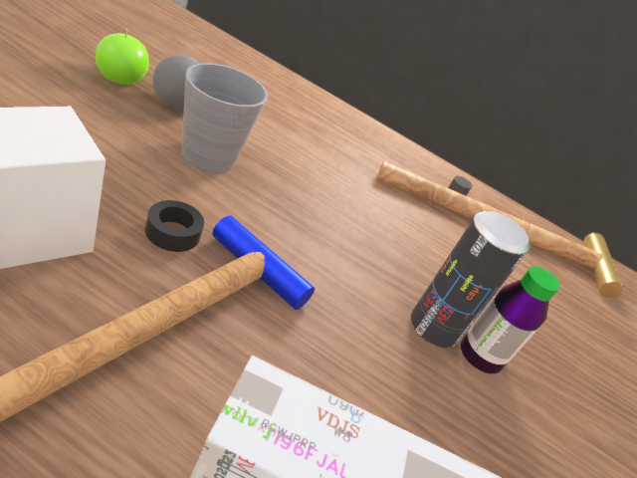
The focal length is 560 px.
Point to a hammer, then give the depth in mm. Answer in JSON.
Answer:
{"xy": [154, 318], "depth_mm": 423}

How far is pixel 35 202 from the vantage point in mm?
415

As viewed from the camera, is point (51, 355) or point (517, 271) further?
point (517, 271)

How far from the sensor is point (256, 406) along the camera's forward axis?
306 millimetres

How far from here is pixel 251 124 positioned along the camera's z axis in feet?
1.99

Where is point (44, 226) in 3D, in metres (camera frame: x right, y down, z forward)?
(-0.211, -0.010, 0.434)

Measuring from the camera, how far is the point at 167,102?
67.7 cm

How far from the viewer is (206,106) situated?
0.57m

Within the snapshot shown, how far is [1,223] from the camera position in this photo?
410mm

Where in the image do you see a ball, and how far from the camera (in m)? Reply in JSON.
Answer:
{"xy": [172, 80], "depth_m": 0.660}

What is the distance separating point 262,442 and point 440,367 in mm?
273

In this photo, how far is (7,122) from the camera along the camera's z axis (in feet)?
1.37

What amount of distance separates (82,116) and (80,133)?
0.21 meters

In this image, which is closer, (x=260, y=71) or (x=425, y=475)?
(x=425, y=475)

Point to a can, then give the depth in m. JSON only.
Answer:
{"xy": [469, 278], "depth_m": 0.488}

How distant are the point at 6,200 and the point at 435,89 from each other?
0.77 m

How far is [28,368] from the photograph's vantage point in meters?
0.36

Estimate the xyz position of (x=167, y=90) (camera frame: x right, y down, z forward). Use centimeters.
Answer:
(-17.8, -17.5, 66.5)

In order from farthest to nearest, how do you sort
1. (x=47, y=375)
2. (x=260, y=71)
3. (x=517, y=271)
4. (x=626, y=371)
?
(x=260, y=71) > (x=517, y=271) > (x=626, y=371) > (x=47, y=375)

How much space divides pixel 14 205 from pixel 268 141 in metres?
0.37
